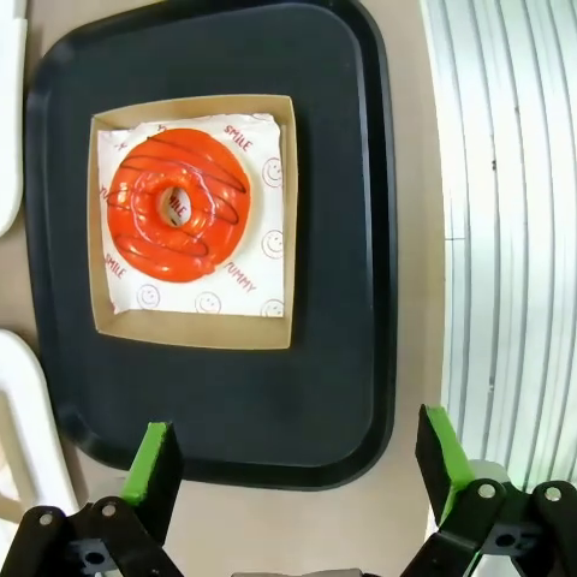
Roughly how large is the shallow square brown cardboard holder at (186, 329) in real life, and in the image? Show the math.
True span: about 15.8 cm
Edges: (192, 97), (192, 345)
Span in the image = 345 - 97 = 248 px
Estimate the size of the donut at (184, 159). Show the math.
True span: about 9.2 cm
Edges: (144, 273), (212, 137)
Span in the image = sqrt((212 - 144)^2 + (273 - 137)^2) = 152 px
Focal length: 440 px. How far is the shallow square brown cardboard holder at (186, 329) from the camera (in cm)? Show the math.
Distance = focal length * true span / span in the image = 440 * 15.8 / 248 = 28.0 cm
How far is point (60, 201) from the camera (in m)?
0.31
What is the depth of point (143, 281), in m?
0.29
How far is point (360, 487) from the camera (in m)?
0.29
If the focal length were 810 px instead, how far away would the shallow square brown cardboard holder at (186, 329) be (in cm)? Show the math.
Distance = focal length * true span / span in the image = 810 * 15.8 / 248 = 51.6 cm
